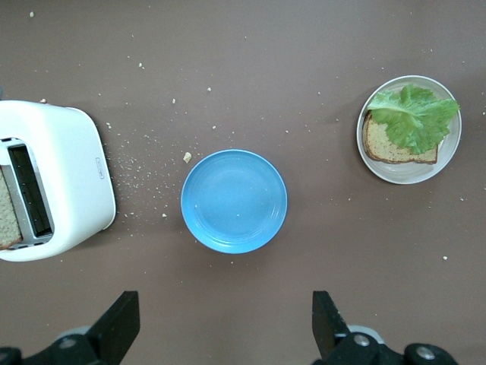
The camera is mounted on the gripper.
<question>In a mirrored copy of the camera image, which side of the slice located at column 380, row 150 would the toaster located at column 53, row 161 appear on: right or left?</question>
<answer>Right</answer>
<question>Does the lettuce located at column 418, row 118 appear somewhere other than left of the photo's centre?</question>
<answer>Yes</answer>
<question>From the viewpoint of someone standing in front of the camera but facing toward the lens, on which side, left or right, does the slice located at column 380, row 150 sit relative to the toaster located at column 53, row 161?</question>
<answer>Left</answer>
